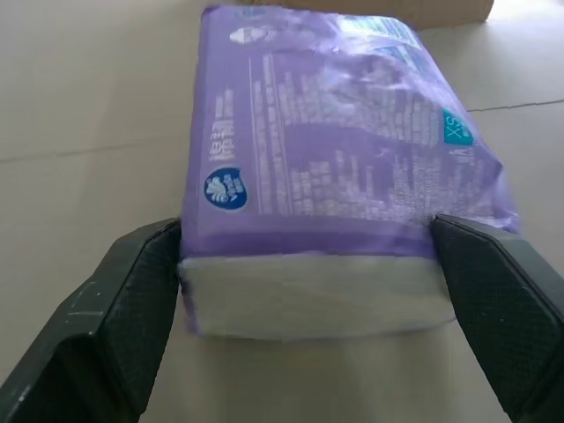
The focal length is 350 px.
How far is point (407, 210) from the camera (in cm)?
9.4
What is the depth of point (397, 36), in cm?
13.6
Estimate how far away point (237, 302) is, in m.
0.09
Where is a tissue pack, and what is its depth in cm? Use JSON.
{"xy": [335, 150], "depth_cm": 9.5}
